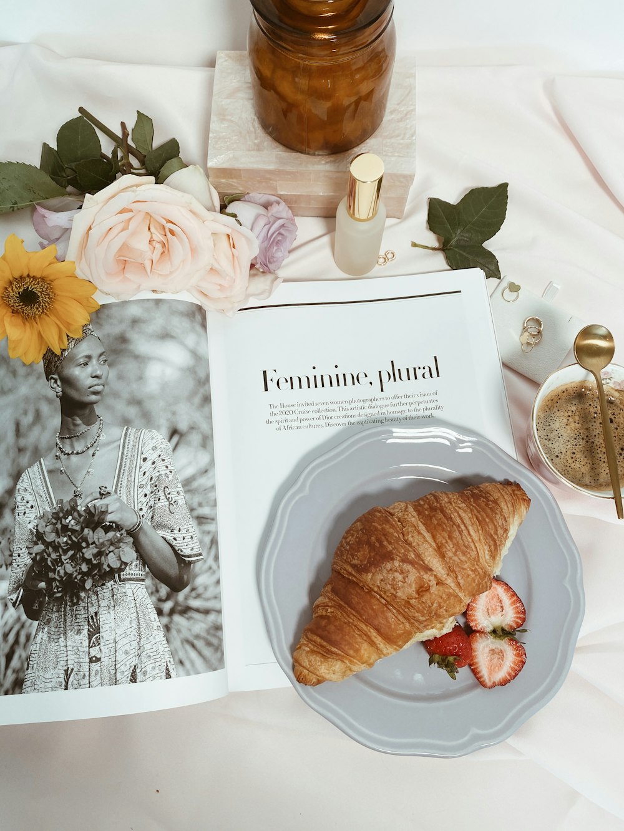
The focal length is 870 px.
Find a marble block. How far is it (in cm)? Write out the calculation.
Pixel: (301, 169)
Endpoints: (209, 136), (414, 158)
Size in pixels = sqrt((414 - 209)**2 + (158 - 136)**2) = 206 px
Actual size ~ 14.4 cm
Depth = focal length * actual size / size in pixels = 870 * 14.4 / 206 = 60.8 cm
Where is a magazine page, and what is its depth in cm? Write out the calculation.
Pixel: (332, 399)
Endpoints: (226, 655), (468, 269)
Size in pixels = sqrt((468 - 226)**2 + (655 - 269)**2) = 456 px
Actual size ~ 32.2 cm
Depth = focal length * actual size / size in pixels = 870 * 32.2 / 456 = 61.4 cm
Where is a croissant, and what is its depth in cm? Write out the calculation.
Pixel: (406, 576)
Endpoints: (294, 668), (519, 485)
Size in pixels = sqrt((519 - 294)**2 + (668 - 485)**2) = 290 px
Actual size ~ 18.1 cm
Depth = focal length * actual size / size in pixels = 870 * 18.1 / 290 = 54.3 cm
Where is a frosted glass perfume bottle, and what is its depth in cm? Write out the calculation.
Pixel: (360, 217)
Endpoints: (353, 276), (369, 153)
Size in pixels = sqrt((369 - 353)**2 + (276 - 153)**2) = 124 px
Actual size ~ 8.4 cm
Depth = focal length * actual size / size in pixels = 870 * 8.4 / 124 = 58.9 cm
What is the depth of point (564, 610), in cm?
56.8
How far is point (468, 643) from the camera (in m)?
0.56
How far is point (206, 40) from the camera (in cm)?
67.5
